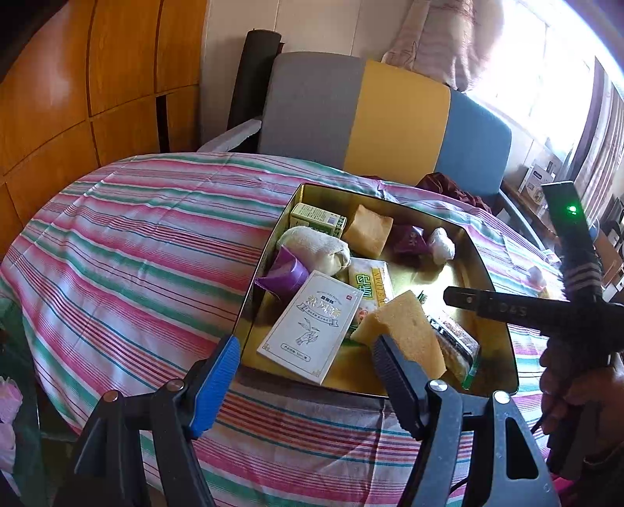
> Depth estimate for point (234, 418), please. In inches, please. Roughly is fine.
7 inches
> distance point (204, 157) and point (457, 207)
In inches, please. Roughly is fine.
24 inches
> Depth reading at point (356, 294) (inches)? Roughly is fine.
8 inches
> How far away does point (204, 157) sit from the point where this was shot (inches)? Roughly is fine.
19 inches
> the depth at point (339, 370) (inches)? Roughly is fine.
8 inches
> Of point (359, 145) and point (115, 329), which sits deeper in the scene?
point (359, 145)
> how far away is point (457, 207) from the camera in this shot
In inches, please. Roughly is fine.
19 inches
